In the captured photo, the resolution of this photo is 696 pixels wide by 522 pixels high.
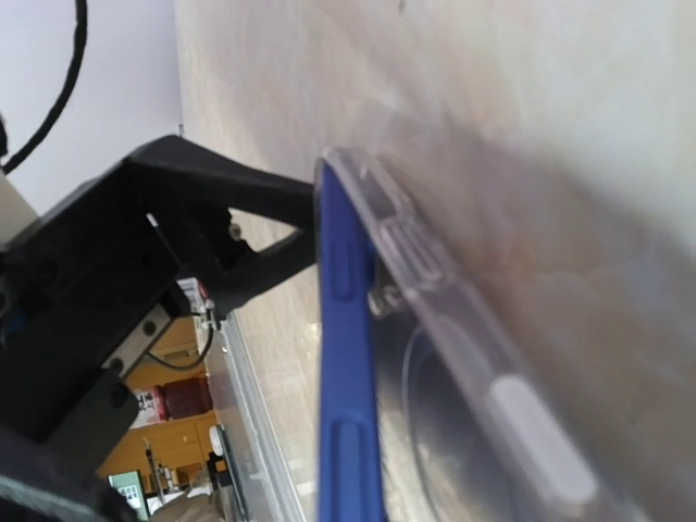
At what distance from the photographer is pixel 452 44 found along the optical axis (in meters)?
0.09

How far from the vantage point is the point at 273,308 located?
0.29 meters

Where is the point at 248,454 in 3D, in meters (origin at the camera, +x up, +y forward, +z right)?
(-0.198, 0.549, -0.097)

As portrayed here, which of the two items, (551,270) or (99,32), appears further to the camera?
(99,32)

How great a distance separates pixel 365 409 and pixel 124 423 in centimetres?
13.1

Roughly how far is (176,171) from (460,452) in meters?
0.12

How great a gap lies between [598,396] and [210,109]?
0.37 m

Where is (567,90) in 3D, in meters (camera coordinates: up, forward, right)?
(0.023, 0.069, 0.030)

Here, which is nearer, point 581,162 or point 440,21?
point 581,162

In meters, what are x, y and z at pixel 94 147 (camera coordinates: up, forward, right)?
(0.152, 0.695, -0.332)

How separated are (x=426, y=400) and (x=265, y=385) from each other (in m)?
0.26

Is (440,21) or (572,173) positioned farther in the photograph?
(440,21)

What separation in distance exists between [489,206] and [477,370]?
2.8 centimetres

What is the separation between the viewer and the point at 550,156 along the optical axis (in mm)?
75

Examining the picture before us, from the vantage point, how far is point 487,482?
10.6cm

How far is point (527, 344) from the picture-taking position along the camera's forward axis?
8.8 cm

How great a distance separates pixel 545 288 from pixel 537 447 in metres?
0.02

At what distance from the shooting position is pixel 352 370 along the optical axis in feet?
0.24

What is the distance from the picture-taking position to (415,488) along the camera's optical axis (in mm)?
143

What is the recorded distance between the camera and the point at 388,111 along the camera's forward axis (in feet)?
0.40

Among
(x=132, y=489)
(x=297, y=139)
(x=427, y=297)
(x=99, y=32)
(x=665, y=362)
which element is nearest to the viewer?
(x=665, y=362)

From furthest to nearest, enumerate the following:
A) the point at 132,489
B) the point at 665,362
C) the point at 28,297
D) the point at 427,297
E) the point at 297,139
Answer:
the point at 132,489 → the point at 297,139 → the point at 28,297 → the point at 427,297 → the point at 665,362

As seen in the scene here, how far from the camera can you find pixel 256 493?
55.2cm
